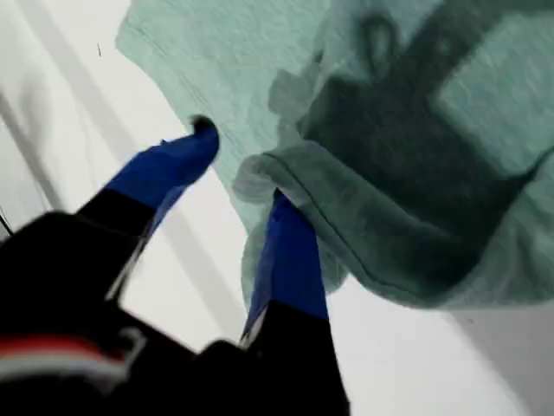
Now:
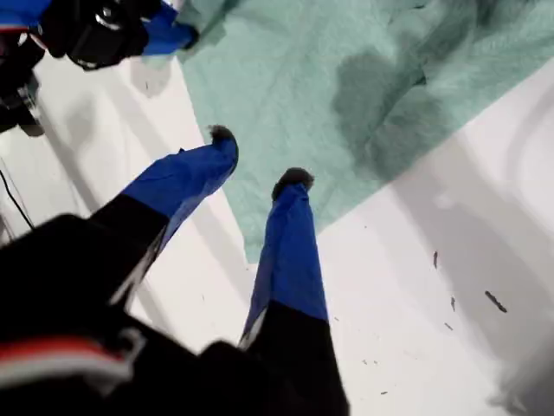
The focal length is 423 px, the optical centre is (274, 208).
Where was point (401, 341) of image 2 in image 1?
out of view
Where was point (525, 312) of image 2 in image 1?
out of view
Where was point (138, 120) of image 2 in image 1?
[95, 105]
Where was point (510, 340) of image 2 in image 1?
out of view
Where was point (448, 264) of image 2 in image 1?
out of view
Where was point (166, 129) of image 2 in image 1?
[129, 119]
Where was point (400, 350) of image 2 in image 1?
out of view
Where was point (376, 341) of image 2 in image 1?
out of view
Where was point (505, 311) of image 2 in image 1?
out of view
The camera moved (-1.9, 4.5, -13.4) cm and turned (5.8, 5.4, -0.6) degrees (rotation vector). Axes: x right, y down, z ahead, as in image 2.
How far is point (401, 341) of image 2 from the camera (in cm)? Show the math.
Match in image 1: out of view, so can't triangulate
Estimated depth: about 31.6 cm
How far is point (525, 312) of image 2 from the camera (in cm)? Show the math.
Match in image 1: out of view, so can't triangulate
Estimated depth: about 26.1 cm
